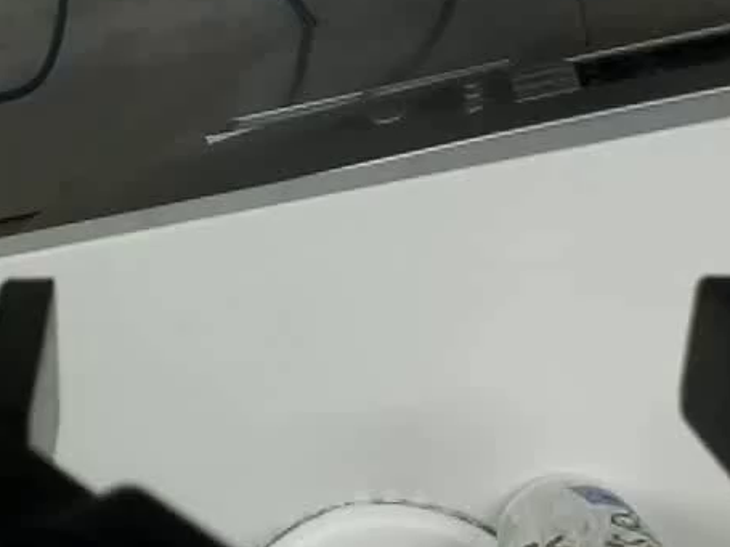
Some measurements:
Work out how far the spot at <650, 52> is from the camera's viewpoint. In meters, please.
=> The camera is 0.589 meters from the spot at <650, 52>.
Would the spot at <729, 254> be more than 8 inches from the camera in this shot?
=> Yes
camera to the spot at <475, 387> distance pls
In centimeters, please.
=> Its depth is about 52.1 centimeters.
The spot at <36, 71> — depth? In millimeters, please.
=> It's 1332 millimeters away.
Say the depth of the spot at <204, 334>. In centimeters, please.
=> About 52.1 centimeters from the camera.
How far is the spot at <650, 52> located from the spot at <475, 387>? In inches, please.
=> It comes to 7.5 inches.
